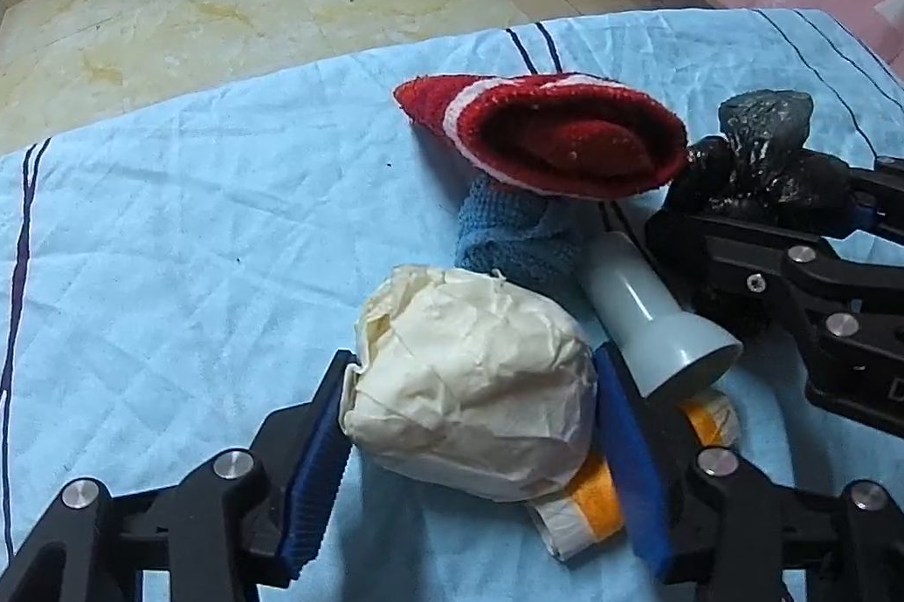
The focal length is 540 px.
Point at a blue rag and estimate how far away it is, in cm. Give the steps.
Pixel: (516, 235)
Edge pixels: (459, 217), (578, 253)
Size in the image = √((578 - 459)² + (253 - 217)²) = 124 px
Actual size ≈ 3.2 cm
Depth = focal length · actual size / size in the image = 540 · 3.2 / 124 = 13.9 cm
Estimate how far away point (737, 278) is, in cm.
12.3
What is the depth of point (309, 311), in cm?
14.0
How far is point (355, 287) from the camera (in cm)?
14.6
